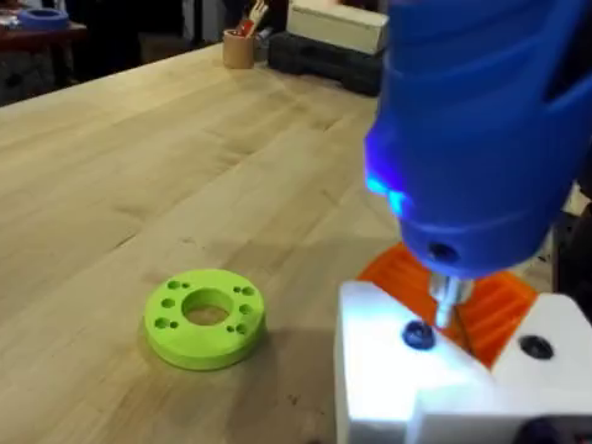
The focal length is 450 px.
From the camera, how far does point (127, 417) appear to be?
0.944 feet

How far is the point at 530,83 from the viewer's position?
3.66 inches

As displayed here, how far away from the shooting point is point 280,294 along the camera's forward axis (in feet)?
1.282

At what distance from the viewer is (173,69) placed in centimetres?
83.1

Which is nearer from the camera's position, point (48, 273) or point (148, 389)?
point (148, 389)

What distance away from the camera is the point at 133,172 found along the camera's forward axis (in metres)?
0.527

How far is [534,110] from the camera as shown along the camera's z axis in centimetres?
9.5

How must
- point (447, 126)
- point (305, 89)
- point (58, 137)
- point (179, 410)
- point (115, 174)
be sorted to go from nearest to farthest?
1. point (447, 126)
2. point (179, 410)
3. point (115, 174)
4. point (58, 137)
5. point (305, 89)

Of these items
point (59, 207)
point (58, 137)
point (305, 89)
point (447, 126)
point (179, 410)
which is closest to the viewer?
point (447, 126)

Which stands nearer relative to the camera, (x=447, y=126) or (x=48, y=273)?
(x=447, y=126)

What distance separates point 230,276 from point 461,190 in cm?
28.5

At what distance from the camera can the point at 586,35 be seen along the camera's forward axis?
0.297ft

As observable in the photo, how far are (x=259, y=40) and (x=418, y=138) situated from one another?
91.9 centimetres

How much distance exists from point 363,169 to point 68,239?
0.360 m

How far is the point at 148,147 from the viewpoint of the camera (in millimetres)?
578

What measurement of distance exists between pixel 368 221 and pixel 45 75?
2336mm

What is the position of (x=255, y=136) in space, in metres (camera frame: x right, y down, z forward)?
(-0.056, -0.122, 0.643)

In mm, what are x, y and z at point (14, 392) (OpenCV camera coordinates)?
(-178, 108, 294)

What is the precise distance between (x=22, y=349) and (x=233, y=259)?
0.174m

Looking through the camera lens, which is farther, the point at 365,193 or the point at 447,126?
the point at 365,193

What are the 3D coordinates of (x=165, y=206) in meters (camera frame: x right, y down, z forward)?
(-0.136, -0.016, 0.479)

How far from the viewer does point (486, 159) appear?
102 mm
